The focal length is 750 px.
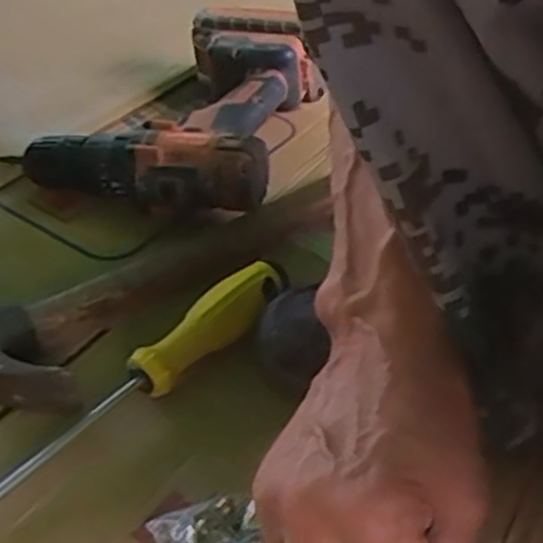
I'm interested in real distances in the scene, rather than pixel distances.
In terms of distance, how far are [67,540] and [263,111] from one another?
1.143 feet

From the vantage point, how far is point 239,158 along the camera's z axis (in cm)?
50.6

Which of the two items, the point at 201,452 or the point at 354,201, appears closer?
the point at 354,201

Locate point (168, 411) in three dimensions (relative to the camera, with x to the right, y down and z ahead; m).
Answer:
(-0.054, 0.074, 0.415)

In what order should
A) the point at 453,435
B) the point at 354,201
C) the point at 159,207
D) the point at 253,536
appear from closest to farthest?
1. the point at 453,435
2. the point at 354,201
3. the point at 253,536
4. the point at 159,207

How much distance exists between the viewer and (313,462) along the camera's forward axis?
25.4 centimetres

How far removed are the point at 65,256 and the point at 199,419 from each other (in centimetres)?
17.8

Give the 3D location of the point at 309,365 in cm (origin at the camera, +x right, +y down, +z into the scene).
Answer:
(2.2, 5.2, 41.7)

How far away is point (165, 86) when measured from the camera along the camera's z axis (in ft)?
2.24

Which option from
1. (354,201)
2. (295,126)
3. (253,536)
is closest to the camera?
(354,201)

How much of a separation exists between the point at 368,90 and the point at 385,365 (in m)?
0.10

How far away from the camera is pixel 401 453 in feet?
0.80

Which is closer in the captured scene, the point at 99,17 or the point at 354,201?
the point at 354,201

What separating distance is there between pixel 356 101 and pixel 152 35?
727mm

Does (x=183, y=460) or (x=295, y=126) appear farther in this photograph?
(x=295, y=126)

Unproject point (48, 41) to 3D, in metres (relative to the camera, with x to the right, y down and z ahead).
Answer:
(-0.227, -0.236, 0.788)

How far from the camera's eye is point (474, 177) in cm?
26.2

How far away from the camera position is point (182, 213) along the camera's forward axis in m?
0.54

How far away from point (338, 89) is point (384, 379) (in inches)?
4.06

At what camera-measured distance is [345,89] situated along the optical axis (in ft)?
0.75

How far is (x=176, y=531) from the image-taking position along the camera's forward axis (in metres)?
0.35

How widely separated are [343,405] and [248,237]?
269 millimetres

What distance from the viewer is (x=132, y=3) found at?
2.853ft
